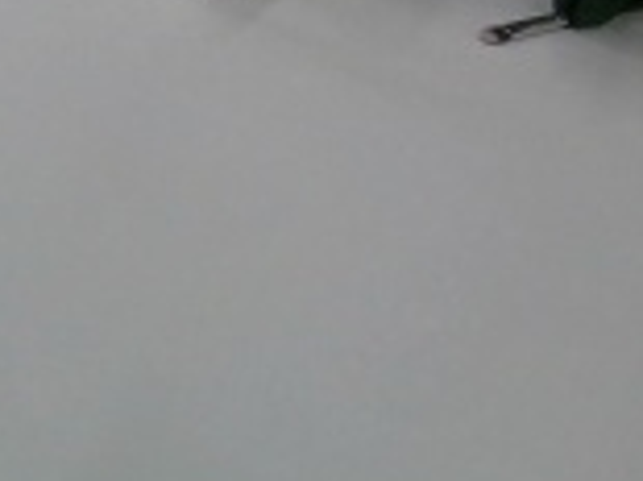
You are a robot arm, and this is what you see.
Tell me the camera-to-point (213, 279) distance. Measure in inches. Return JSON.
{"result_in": 10.5}
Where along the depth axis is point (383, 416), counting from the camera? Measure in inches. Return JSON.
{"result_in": 9.5}
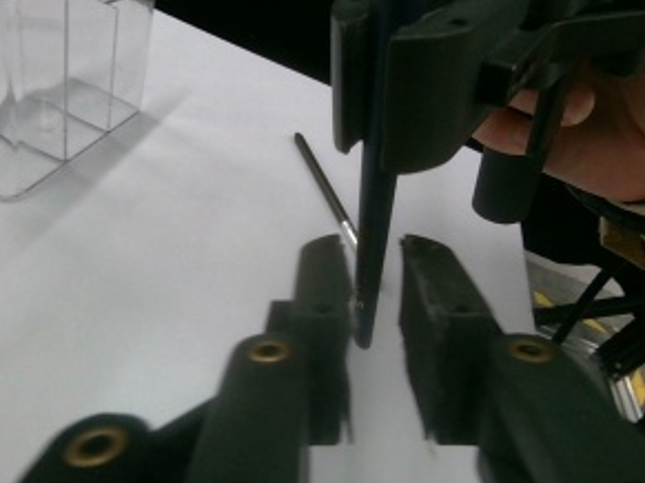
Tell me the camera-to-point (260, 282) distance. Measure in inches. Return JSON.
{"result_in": 10.2}
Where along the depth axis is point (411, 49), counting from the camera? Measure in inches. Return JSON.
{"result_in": 2.6}
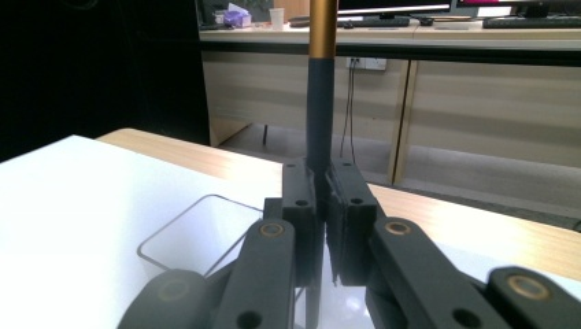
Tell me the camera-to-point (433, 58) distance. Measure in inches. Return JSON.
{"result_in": 34.8}
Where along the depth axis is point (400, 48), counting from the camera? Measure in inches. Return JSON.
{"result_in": 36.1}
